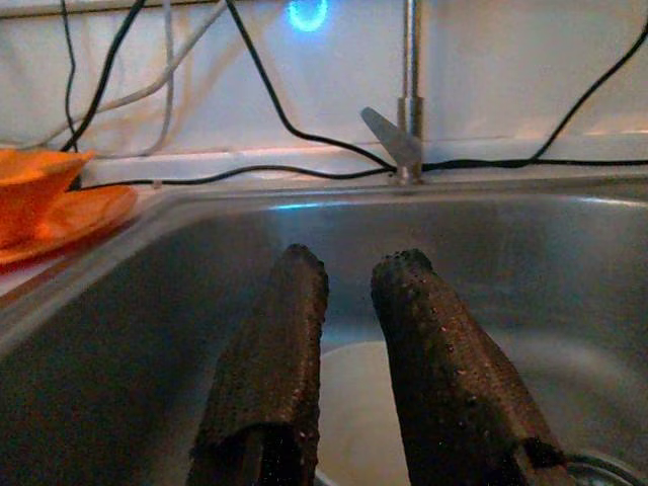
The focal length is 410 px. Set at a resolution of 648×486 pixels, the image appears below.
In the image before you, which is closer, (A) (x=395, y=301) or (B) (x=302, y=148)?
(A) (x=395, y=301)

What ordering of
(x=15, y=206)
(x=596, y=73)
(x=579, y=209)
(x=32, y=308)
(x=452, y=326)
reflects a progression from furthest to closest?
(x=596, y=73) → (x=579, y=209) → (x=15, y=206) → (x=32, y=308) → (x=452, y=326)

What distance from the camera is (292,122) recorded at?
478mm

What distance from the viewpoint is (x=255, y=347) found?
0.213 ft

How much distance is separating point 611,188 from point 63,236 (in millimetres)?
482

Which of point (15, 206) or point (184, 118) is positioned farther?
point (184, 118)

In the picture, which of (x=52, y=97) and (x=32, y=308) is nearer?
(x=32, y=308)

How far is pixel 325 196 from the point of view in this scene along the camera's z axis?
0.42 m

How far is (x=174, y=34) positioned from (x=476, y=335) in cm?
48.7

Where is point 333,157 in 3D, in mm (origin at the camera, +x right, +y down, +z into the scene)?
(13, -92, 476)

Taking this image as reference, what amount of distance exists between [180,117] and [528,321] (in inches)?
17.90

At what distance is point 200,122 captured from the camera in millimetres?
489

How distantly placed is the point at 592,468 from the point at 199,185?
1.543ft

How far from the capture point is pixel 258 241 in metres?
0.41

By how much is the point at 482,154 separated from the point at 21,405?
0.47 metres

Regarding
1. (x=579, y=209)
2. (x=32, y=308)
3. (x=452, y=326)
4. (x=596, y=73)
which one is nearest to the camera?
(x=452, y=326)

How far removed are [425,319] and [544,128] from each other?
0.48m

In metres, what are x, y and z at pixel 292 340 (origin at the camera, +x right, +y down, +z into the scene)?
(-0.005, 0.017, 0.066)

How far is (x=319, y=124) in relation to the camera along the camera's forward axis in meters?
0.48

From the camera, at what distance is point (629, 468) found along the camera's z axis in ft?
1.04

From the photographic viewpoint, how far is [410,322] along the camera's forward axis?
7.6 cm

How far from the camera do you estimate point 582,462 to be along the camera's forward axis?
32.8 cm

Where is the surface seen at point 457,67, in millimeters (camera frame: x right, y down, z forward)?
(149, -187, 447)
